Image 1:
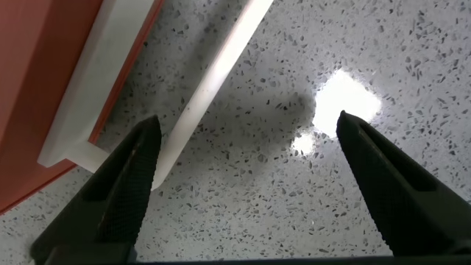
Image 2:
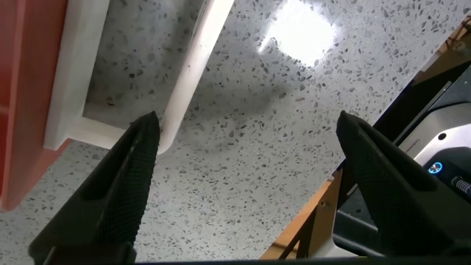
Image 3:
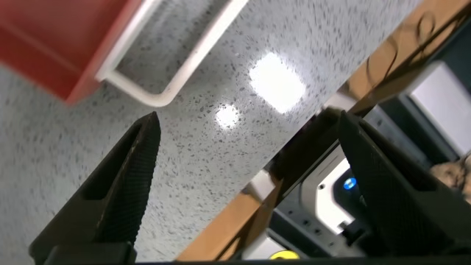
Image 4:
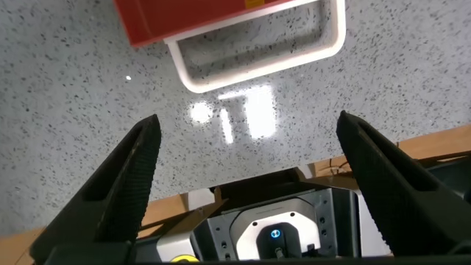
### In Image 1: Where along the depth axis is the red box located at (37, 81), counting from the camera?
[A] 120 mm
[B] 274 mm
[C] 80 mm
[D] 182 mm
[C]

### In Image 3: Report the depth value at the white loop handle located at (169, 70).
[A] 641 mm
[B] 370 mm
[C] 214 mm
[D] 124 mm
[C]

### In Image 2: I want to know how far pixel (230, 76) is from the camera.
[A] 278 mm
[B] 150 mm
[B]

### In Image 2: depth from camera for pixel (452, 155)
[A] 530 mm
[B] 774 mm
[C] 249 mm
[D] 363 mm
[C]

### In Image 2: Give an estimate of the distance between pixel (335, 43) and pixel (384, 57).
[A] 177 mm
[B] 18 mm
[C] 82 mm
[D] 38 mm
[D]

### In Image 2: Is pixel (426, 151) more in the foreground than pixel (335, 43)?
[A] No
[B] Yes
[A]

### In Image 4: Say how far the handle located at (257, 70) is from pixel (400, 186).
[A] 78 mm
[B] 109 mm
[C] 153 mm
[C]

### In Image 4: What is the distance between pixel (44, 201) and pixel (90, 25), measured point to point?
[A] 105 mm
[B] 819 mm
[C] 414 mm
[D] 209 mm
[D]

